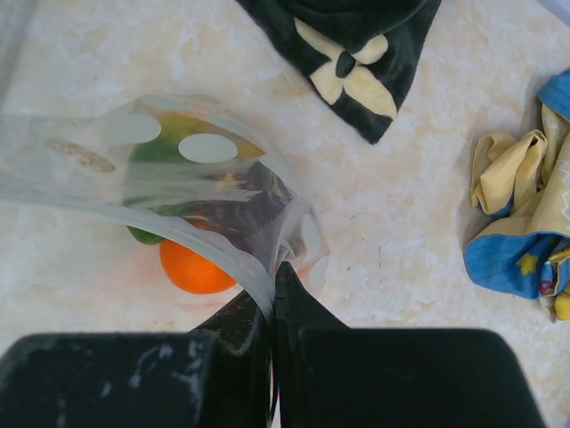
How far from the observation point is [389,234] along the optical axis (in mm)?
392

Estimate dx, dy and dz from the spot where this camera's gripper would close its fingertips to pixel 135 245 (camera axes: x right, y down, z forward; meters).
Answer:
(-0.135, 0.007, 0.175)

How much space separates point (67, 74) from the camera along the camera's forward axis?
0.301 meters

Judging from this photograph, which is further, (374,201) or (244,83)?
(374,201)

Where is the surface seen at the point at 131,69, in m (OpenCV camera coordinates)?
(-0.139, -0.133, 0.314)

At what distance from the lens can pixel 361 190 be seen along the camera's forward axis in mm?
380

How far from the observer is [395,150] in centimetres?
38.8

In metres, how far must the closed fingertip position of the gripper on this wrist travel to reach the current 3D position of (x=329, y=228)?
0.230

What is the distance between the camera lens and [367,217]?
1.259ft

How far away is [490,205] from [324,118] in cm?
21.2

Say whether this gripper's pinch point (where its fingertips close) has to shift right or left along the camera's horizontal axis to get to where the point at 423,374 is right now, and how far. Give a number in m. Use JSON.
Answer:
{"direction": "right", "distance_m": 0.016}

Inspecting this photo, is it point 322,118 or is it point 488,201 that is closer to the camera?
point 322,118

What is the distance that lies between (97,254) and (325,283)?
0.226 meters

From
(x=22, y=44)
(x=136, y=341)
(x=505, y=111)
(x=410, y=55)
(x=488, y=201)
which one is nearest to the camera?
(x=136, y=341)

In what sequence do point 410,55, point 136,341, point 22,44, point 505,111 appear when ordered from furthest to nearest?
point 505,111 > point 410,55 > point 22,44 > point 136,341

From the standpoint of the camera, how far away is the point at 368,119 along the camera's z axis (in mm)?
364

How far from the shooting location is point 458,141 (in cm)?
40.8

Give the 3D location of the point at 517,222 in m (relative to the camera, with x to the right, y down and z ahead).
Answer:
(0.248, 0.006, 0.369)

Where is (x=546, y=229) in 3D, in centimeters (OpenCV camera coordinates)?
(25.1, 1.2, 33.2)

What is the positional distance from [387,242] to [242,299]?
1.049ft

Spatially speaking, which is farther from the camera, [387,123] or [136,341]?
[387,123]

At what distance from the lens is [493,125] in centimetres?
42.0

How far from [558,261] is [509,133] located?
163 mm

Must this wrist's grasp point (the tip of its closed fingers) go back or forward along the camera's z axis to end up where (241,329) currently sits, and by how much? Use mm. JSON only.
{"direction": "back", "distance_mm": 73}

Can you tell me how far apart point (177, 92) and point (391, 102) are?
22.0 centimetres

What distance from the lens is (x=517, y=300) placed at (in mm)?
446

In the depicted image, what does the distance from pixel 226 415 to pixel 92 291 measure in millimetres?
330
